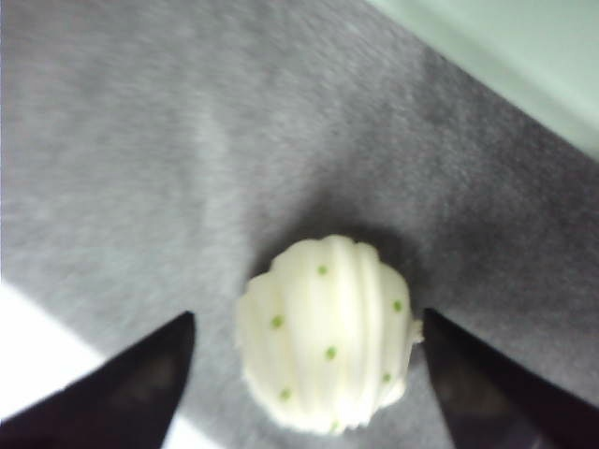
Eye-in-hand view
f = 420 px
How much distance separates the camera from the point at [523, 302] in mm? 126 millimetres
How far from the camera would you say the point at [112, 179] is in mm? 141 millimetres
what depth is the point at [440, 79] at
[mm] 119 millimetres
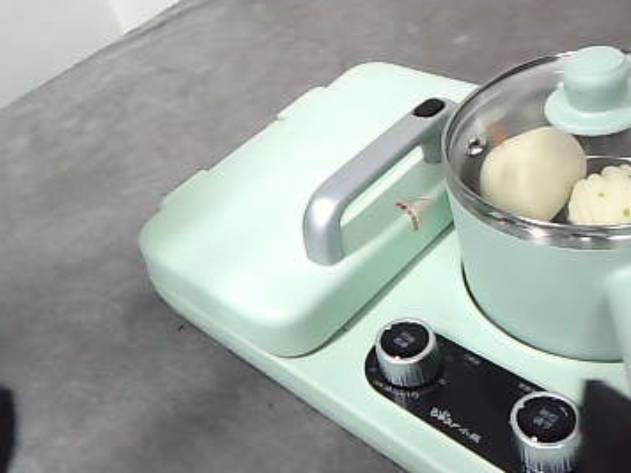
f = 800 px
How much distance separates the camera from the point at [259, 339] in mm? 466 millimetres
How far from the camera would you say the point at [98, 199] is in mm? 735 millimetres
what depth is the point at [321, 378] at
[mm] 447 millimetres
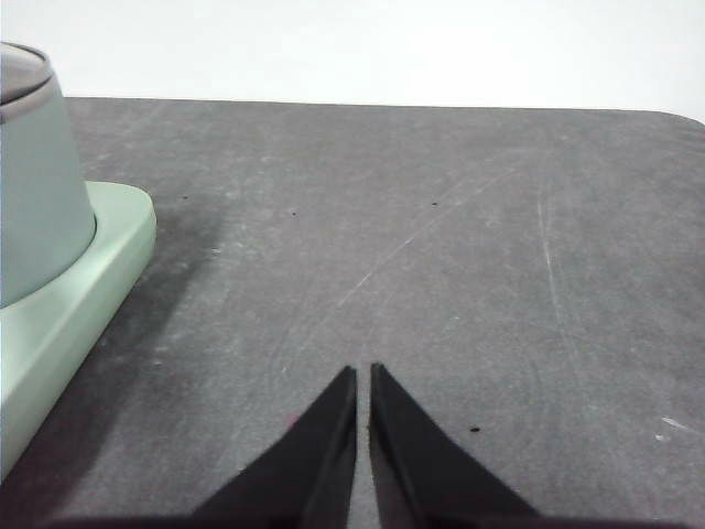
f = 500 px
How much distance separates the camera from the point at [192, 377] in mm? 272 millimetres
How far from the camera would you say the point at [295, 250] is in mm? 379 millimetres
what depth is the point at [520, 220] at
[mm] 426 millimetres
